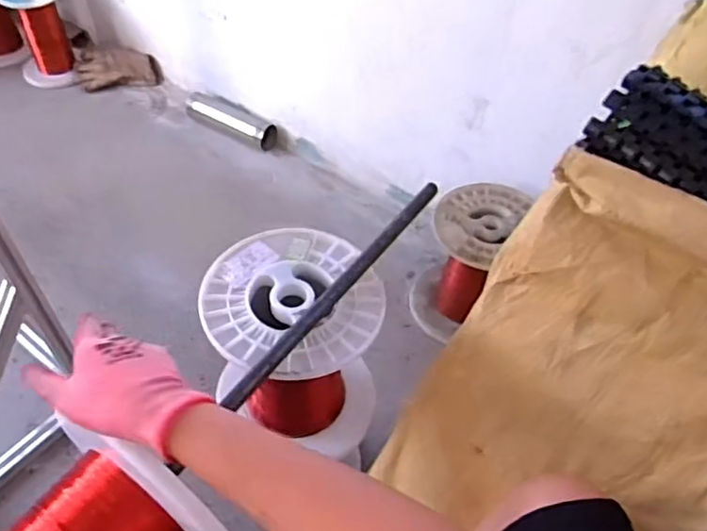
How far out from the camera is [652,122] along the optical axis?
0.549 meters

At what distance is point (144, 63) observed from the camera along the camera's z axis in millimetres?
1597

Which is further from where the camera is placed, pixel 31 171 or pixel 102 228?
pixel 31 171

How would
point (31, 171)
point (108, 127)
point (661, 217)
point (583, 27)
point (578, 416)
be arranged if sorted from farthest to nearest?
point (108, 127)
point (31, 171)
point (583, 27)
point (578, 416)
point (661, 217)

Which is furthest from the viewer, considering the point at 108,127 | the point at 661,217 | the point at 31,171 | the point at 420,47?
the point at 108,127

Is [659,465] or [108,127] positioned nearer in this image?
[659,465]

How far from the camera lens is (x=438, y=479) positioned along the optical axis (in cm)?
68.8

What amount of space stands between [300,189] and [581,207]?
0.847m

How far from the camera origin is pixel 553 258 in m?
0.614

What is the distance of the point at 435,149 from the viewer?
122.4cm

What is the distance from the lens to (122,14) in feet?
5.151

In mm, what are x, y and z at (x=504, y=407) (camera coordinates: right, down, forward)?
(160, 154, 651)

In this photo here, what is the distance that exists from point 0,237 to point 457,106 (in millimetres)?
792

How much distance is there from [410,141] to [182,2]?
0.634 meters

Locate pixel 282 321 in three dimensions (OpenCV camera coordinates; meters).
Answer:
(-0.077, 0.061, 0.645)

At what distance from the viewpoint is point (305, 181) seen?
139.4 centimetres

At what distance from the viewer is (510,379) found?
64.5 centimetres

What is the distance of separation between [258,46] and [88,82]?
1.747 ft

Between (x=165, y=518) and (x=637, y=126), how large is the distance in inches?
20.02

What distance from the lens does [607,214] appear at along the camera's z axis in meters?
0.570

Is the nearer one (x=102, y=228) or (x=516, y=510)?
(x=516, y=510)

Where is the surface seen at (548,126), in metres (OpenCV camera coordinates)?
(0.311, -0.219, 1.051)

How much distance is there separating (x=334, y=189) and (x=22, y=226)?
0.672 meters
